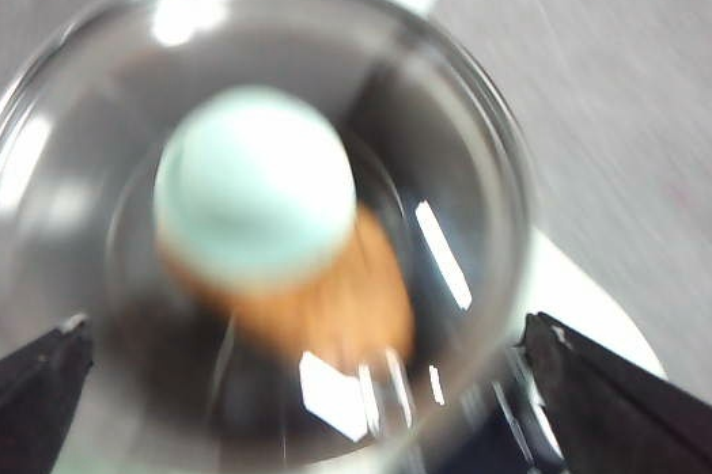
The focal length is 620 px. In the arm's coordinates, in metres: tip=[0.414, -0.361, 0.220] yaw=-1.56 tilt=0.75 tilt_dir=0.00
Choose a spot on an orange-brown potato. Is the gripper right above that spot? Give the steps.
Orange-brown potato: pixel (347, 300)
Spot straight below the gripper: (313, 367)
Gap right in the image ≈ 0.009 m
Gap up in the image ≈ 0.017 m
Image right, in the arm's axes = (cos(yaw), sin(yaw)) = (cos(-1.56), sin(-1.56)) = (0.011, -1.000)
Image up, in the arm's axes = (-sin(yaw), cos(yaw)) = (1.000, 0.011)
Move = gap right * image right + gap up * image up = 0.009 * (0.011, -1.000) + 0.017 * (1.000, 0.011) = (0.017, -0.009) m
Target = tip + move = (0.414, -0.361) + (0.017, -0.009) = (0.431, -0.370) m
Length of the move = sqrt(0.017^2 + (-0.009)^2) = 0.019 m
Lined up (within 0.02 m)? 0.019 < 0.02, so yes
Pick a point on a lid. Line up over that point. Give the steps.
Lid: pixel (69, 173)
Spot straight below the gripper: (313, 367)
Gap right in the image ≈ -0.075 m
Gap up in the image ≈ 0.058 m
Image right, in the arm's axes = (cos(yaw), sin(yaw)) = (cos(-1.56), sin(-1.56)) = (0.011, -1.000)
Image up, in the arm's axes = (-sin(yaw), cos(yaw)) = (1.000, 0.011)
Move = gap right * image right + gap up * image up = -0.075 * (0.011, -1.000) + 0.058 * (1.000, 0.011) = (0.057, 0.076) m
Target = tip + move = (0.414, -0.361) + (0.057, 0.076) = (0.471, -0.285) m
Length of the move = sqrt(0.057^2 + 0.076^2) = 0.095 m
Lined up to begin with (within 0.02 m)? 0.095 >= 0.02, so no
